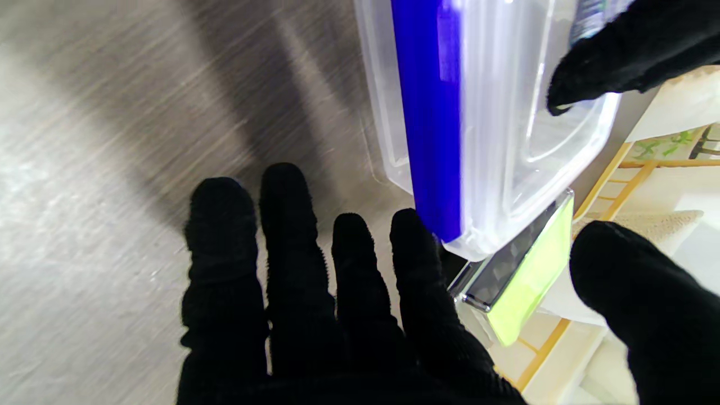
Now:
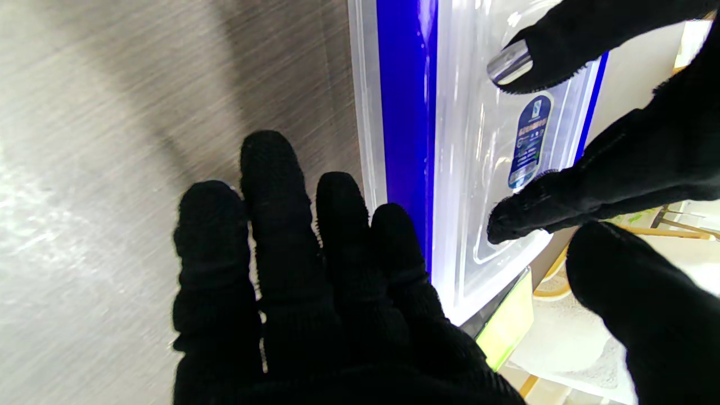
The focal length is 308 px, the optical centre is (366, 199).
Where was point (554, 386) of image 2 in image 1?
[588, 328]
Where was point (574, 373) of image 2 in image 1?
hidden
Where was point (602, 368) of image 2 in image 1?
hidden
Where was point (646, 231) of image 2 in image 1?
[683, 163]
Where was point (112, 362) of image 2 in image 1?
[82, 297]
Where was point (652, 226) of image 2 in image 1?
[691, 157]
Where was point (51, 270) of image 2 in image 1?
out of view
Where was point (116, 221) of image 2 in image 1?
[46, 91]
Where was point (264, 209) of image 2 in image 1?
moved
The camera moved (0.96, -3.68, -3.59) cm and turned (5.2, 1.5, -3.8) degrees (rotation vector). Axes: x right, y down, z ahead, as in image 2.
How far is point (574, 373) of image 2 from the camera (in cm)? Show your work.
Same point in image 1: hidden, so can't triangulate
Depth ~ 41.3 cm
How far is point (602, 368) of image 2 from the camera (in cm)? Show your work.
Same point in image 1: hidden, so can't triangulate
Depth ~ 40.3 cm
